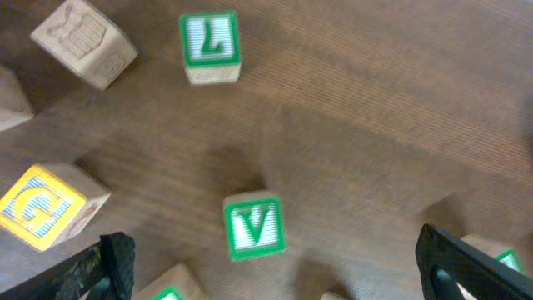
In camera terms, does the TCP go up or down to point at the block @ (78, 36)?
Up
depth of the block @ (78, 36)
About 5.3in
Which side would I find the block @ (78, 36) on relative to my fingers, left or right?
Left
